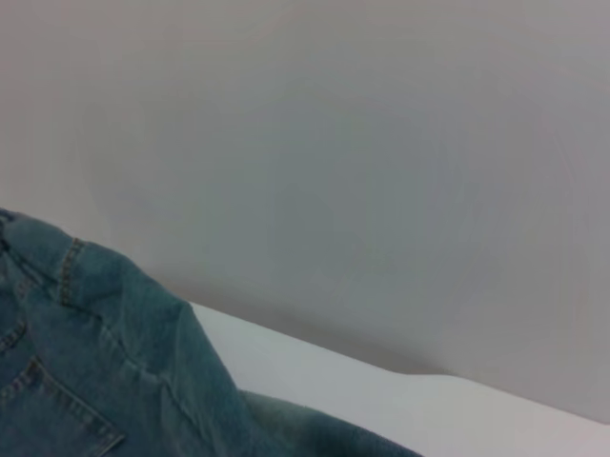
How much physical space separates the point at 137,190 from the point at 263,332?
8.67 inches

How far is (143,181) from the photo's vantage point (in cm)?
62.8

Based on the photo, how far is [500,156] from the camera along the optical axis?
15.97 inches

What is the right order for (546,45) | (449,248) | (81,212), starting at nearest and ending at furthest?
(546,45)
(449,248)
(81,212)

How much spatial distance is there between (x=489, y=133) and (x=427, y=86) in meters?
0.056

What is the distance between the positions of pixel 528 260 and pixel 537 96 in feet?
0.383

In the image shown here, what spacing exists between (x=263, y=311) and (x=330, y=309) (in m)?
0.084

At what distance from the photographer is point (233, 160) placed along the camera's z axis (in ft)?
1.786

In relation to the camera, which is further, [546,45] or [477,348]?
[477,348]

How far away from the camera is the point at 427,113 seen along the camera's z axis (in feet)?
1.391

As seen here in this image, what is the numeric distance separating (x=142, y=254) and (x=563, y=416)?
0.465 metres

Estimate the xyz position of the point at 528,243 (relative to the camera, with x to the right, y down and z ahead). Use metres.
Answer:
(0.155, 0.010, 0.416)

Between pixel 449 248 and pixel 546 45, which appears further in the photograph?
pixel 449 248

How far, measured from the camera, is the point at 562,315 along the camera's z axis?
420 mm

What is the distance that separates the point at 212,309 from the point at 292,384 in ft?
0.493

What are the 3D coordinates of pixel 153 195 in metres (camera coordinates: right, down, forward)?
(-0.170, -0.037, 0.626)

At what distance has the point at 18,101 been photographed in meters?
0.706

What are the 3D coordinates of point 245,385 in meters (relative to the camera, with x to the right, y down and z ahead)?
(-0.055, 0.129, 0.481)

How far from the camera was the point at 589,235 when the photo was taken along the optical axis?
15.42 inches

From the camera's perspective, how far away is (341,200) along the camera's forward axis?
0.491 meters

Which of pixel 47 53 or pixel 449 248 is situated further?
pixel 47 53

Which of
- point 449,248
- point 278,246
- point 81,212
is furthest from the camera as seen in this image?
point 81,212

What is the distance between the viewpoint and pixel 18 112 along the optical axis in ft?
2.342
